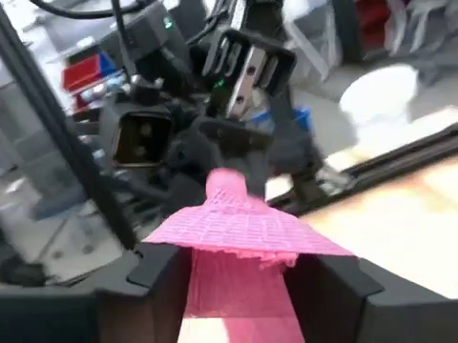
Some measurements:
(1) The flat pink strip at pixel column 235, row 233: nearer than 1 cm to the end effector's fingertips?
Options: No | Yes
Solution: No
